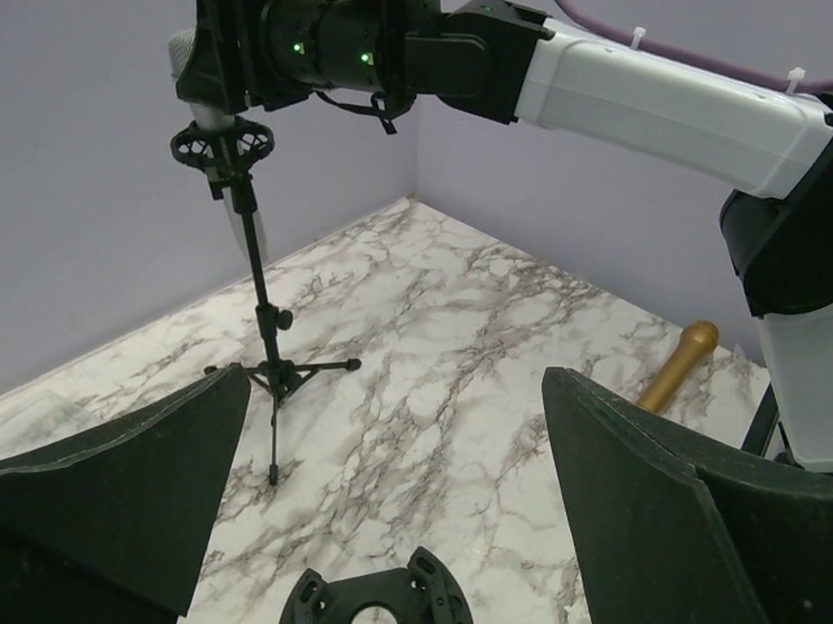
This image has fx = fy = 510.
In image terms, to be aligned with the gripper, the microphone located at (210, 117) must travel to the right.
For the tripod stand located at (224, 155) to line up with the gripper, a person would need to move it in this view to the right.
